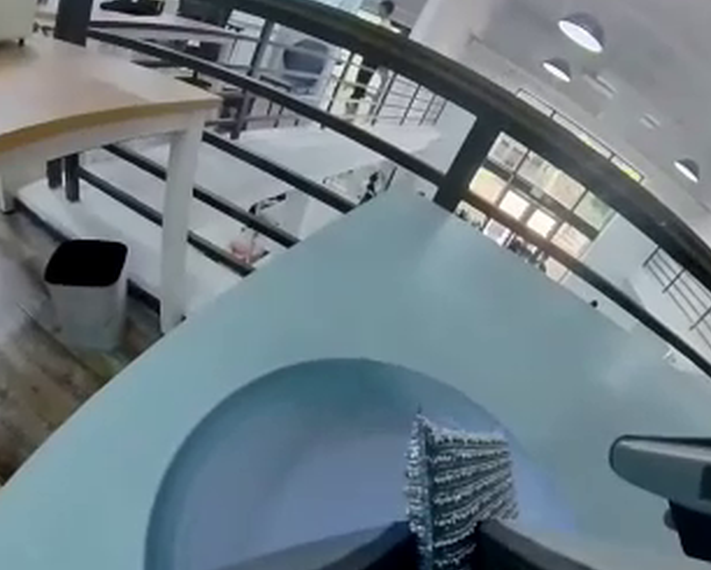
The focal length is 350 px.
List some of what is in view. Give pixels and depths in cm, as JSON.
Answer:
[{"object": "plate", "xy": [270, 459], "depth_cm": 19.0}, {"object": "scrubber", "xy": [454, 526], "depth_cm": 8.4}]

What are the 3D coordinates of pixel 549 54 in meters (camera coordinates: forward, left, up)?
(5.015, -3.007, 4.075)

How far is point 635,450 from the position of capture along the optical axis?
14.7cm

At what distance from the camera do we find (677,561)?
0.040m

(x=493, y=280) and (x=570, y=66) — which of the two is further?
(x=570, y=66)

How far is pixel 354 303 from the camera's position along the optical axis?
0.352 meters

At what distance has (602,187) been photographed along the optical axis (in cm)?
64.7

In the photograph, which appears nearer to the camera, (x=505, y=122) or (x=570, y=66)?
(x=505, y=122)

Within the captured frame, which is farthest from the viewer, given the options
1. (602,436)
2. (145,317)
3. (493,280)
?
(145,317)

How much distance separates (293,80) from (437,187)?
295.6 centimetres

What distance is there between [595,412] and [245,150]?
3.372 ft

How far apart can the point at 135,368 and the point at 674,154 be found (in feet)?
24.499

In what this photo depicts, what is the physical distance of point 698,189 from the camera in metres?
4.542

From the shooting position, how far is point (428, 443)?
0.090m

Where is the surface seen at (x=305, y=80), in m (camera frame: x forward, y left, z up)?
(3.239, 0.518, 1.913)

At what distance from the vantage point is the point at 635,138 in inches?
190.25

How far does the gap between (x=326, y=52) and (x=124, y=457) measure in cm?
385.2

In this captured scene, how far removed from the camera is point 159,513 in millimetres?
133
